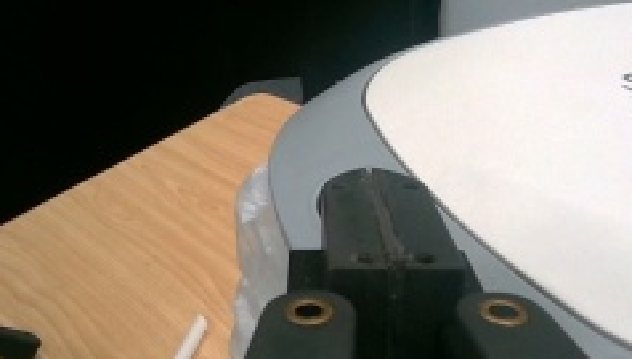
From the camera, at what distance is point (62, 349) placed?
1.470 feet

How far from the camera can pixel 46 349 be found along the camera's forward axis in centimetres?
45.0

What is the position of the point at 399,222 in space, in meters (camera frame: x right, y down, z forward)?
(0.013, 0.007, 0.092)

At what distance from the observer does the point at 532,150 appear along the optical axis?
155 mm

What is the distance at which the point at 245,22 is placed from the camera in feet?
5.134

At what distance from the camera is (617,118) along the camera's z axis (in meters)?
0.162

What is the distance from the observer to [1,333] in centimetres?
42.2

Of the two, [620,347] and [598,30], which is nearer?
[620,347]

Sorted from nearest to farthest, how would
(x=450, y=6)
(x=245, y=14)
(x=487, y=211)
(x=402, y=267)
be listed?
(x=402, y=267) < (x=487, y=211) < (x=245, y=14) < (x=450, y=6)

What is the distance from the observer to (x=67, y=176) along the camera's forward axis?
132.8 cm

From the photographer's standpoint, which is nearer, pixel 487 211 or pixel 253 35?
pixel 487 211

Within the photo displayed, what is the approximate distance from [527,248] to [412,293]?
35 millimetres

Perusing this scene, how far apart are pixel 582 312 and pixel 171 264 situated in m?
0.462

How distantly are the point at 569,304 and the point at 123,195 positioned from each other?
1.909 ft

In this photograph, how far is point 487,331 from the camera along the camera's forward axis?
67 mm

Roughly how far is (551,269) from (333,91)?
0.424 ft

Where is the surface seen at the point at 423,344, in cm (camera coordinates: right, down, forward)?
(1.5, 2.3, 8.0)

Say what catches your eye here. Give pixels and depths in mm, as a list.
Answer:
- grey lid [609,174]: 130 mm
